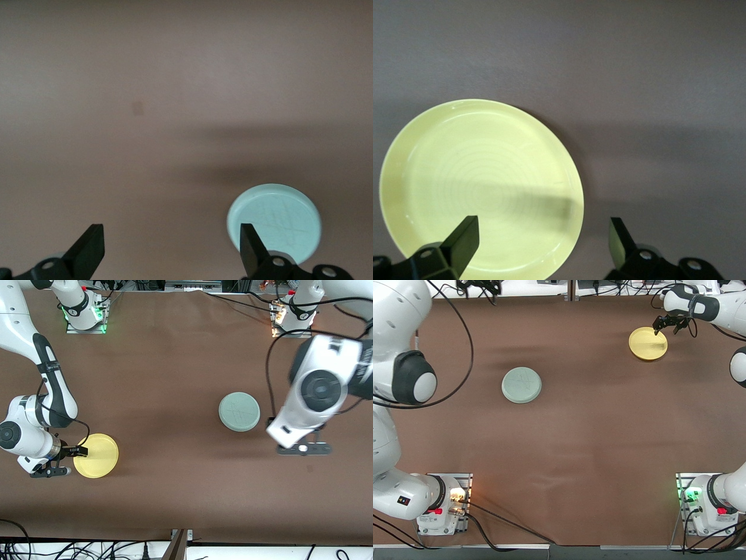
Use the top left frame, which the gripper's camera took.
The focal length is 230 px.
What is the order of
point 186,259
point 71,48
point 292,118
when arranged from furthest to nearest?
point 186,259
point 71,48
point 292,118

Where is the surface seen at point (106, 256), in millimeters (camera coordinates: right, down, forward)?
(-204, 297, 584)

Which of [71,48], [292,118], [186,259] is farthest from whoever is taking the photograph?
[186,259]

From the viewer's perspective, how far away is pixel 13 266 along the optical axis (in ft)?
2.198

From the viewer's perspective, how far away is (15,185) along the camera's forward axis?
0.605 meters

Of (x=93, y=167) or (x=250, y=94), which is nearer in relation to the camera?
(x=250, y=94)

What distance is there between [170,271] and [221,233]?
0.168m

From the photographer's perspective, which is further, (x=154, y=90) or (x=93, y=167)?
(x=93, y=167)

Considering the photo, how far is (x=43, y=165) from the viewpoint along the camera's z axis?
570 mm

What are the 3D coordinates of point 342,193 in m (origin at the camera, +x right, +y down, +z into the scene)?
(0.292, 0.101, 0.428)

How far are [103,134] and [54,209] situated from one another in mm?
260

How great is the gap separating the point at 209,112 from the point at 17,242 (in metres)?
0.653

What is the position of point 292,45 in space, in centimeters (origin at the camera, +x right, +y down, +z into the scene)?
(18.3, -16.2, 39.6)

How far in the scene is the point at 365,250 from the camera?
0.440 meters

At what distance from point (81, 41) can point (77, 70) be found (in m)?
0.059

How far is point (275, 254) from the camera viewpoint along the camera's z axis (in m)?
0.482

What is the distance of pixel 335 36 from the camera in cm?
37.9

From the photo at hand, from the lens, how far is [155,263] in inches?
21.84

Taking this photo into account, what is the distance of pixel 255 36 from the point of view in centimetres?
40.6

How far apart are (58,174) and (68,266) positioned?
0.523 metres

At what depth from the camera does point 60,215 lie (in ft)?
1.940

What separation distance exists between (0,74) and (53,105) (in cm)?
15.4

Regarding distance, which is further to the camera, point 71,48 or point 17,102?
point 17,102
